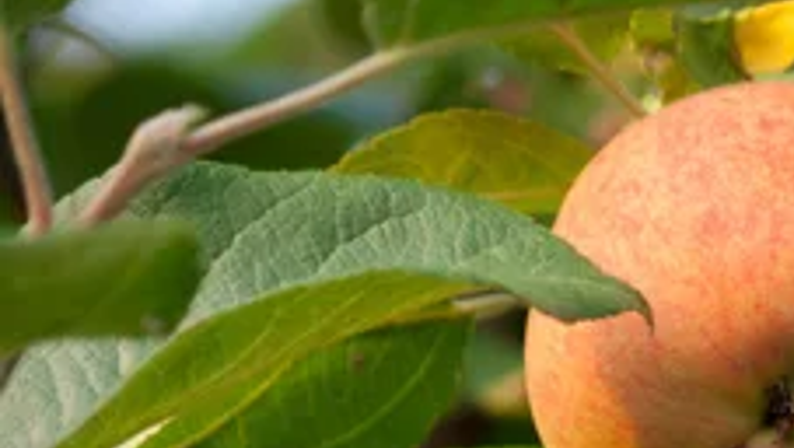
the thin twig at pixel (218, 134) range from camera:
509mm
